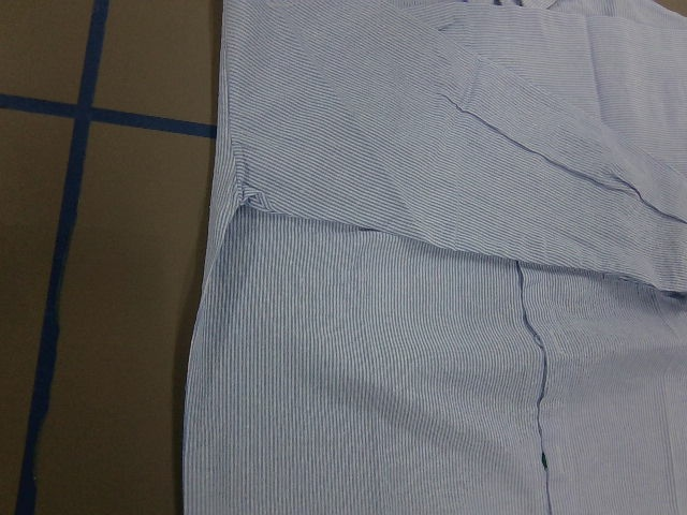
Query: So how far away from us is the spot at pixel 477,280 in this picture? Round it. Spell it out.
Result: thirty-nine centimetres
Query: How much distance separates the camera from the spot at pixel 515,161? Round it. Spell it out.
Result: forty-two centimetres
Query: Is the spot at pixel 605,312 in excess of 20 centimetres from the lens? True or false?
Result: true
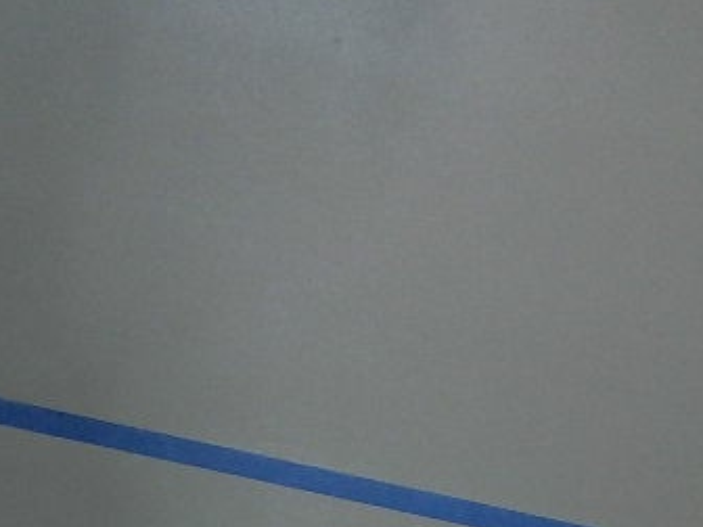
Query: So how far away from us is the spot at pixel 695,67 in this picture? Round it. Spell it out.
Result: thirty-nine centimetres
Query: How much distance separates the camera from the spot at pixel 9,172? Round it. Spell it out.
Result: thirty-five centimetres
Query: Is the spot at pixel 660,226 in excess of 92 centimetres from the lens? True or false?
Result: false
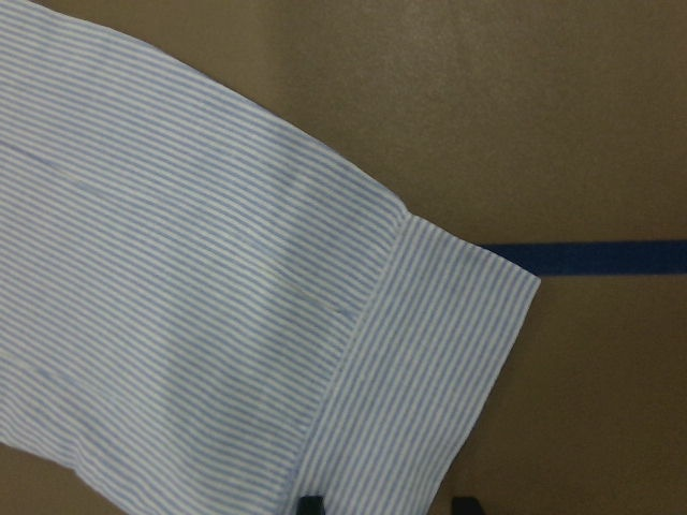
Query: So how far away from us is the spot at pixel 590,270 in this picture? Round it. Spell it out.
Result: fifteen centimetres
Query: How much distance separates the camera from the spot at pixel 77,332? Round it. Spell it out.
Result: seventeen centimetres
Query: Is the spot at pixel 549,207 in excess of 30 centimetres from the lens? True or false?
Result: false
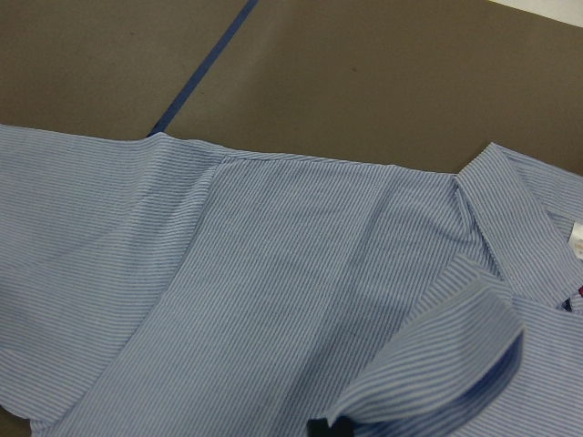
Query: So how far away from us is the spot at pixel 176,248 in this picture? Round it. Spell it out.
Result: thirty centimetres
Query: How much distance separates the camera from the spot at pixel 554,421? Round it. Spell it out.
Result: twenty-four centimetres
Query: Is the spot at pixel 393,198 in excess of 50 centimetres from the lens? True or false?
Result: false
